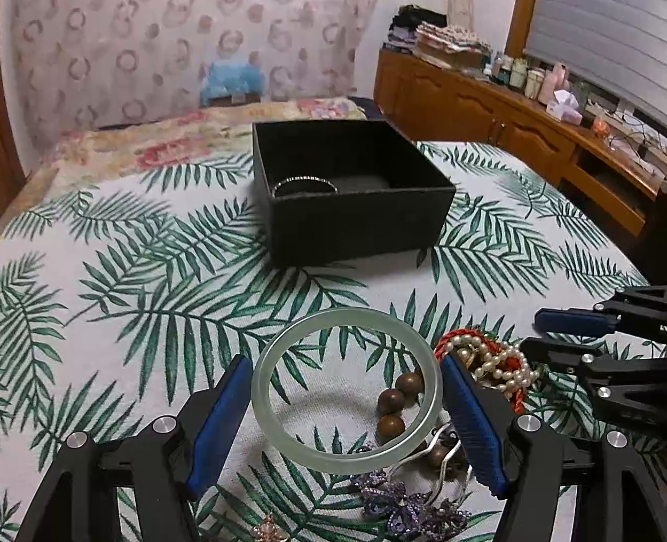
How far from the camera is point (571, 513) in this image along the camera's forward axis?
0.109 metres

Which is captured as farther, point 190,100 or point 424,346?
point 190,100

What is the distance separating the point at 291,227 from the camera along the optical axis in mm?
197

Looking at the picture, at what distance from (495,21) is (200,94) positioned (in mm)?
1862

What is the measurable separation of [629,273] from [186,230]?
1.519 feet

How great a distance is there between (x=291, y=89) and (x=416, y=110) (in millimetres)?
801

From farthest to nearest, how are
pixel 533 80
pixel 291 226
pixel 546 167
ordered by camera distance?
1. pixel 533 80
2. pixel 546 167
3. pixel 291 226

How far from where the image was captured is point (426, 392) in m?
0.111

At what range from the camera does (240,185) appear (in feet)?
0.954

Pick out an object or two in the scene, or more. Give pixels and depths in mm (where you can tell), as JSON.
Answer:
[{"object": "purple flower hair clip", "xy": [409, 507], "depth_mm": 111}, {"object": "small pink brooch", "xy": [269, 534], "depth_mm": 102}, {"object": "wooden dresser", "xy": [535, 135], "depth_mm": 1083}, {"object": "black open box", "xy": [364, 218], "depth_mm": 208}, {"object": "thin silver bangle", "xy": [305, 185]}, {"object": "pale green jade bangle", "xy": [284, 437]}]

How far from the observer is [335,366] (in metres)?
0.175

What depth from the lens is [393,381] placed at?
17.1 centimetres

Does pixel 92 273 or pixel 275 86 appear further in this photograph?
pixel 275 86

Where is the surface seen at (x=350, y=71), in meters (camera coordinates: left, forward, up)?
(-0.098, 1.904, 1.330)

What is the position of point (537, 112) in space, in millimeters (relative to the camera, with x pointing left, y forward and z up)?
(-833, 1047, 661)

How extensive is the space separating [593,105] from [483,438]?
1.798 m

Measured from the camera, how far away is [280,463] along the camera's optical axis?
134 mm

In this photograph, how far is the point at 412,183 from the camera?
266mm
